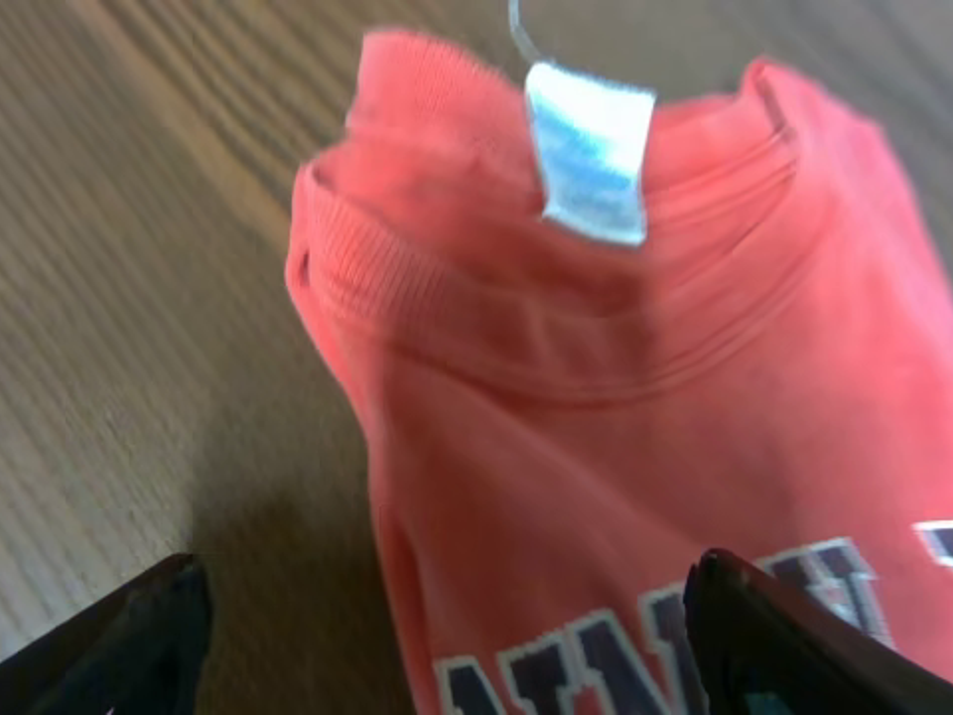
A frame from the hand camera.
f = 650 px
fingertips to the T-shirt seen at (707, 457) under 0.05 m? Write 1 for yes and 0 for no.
0

